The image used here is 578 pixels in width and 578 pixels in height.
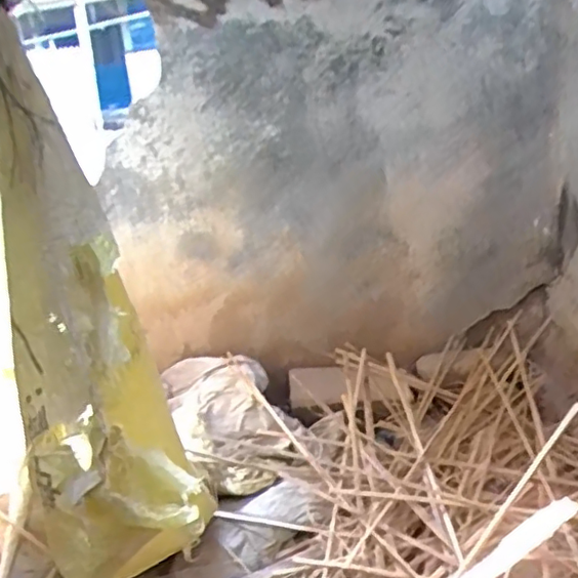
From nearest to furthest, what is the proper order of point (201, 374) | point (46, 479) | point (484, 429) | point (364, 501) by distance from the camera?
point (46, 479) → point (364, 501) → point (484, 429) → point (201, 374)

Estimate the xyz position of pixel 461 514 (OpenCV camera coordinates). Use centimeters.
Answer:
(30.0, 39.3, 108.9)

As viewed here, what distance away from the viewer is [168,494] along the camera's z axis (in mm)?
729

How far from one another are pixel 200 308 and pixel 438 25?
84.6 centimetres

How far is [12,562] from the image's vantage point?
34.23 inches

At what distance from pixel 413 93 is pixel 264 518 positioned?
94.8cm

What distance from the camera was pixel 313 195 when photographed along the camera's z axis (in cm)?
146.7

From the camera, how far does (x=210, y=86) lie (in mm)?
1373

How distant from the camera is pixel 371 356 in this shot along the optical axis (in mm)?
1619

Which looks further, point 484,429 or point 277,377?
point 277,377

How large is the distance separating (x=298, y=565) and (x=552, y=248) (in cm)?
101.0

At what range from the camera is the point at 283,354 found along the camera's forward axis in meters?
1.627

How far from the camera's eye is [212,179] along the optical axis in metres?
1.444

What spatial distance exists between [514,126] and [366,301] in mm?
539

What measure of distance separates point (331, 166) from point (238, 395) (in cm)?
56.3

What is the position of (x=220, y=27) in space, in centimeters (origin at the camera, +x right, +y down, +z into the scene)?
(-14.1, -54.3, 130.2)

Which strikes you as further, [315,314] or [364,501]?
[315,314]

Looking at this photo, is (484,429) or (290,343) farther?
(290,343)

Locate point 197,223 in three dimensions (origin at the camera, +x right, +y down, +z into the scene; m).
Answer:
(-0.216, -0.154, 1.482)

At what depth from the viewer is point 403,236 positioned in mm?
1507

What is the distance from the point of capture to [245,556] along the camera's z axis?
1.095 metres

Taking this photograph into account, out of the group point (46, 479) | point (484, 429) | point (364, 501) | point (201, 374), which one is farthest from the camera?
point (201, 374)

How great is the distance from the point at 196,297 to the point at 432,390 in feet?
1.988
